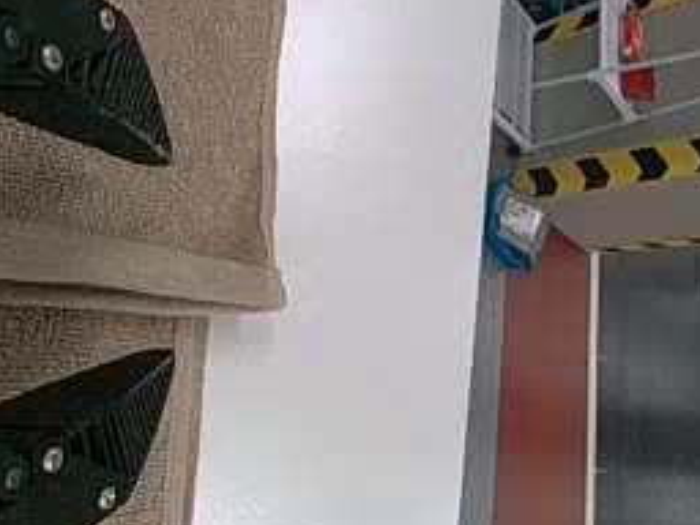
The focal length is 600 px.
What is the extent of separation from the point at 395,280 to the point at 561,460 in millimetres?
2455

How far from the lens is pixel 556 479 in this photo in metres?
2.42

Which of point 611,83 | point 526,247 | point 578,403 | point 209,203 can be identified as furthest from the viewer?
point 578,403

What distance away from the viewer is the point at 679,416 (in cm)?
390.2

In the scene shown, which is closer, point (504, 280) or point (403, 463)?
point (403, 463)

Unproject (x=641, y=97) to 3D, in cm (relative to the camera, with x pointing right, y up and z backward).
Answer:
(90.7, 51.5, -178.2)

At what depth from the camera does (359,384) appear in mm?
312

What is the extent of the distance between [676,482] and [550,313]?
211.2 centimetres

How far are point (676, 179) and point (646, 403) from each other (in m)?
1.92

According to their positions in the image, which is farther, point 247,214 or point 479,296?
point 479,296

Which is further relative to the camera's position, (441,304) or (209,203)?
(441,304)

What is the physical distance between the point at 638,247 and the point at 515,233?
3.033 feet

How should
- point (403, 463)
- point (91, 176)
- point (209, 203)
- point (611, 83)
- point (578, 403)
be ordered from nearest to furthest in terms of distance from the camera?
1. point (91, 176)
2. point (209, 203)
3. point (403, 463)
4. point (611, 83)
5. point (578, 403)

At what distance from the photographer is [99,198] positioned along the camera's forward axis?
214mm

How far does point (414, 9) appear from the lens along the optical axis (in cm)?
38.2

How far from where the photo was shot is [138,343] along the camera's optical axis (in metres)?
0.23

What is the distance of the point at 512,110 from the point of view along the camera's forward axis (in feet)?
6.91

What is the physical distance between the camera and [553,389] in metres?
2.48

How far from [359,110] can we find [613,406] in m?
3.10

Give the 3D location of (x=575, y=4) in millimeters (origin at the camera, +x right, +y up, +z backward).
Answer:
(911, 1043, -2318)

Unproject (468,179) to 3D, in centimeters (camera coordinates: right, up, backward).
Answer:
(8.3, 5.8, -40.9)

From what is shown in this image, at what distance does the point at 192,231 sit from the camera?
24.1cm

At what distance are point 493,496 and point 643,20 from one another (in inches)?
69.70
